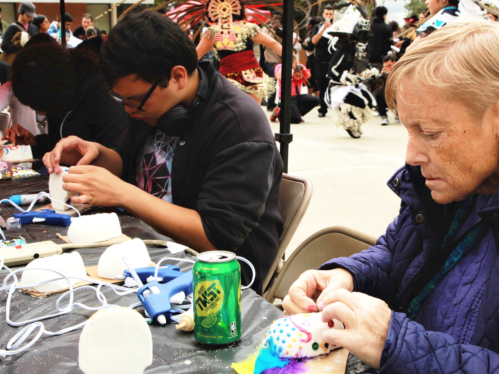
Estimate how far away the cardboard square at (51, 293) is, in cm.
125.8
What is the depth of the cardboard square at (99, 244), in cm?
163.8
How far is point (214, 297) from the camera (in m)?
0.996
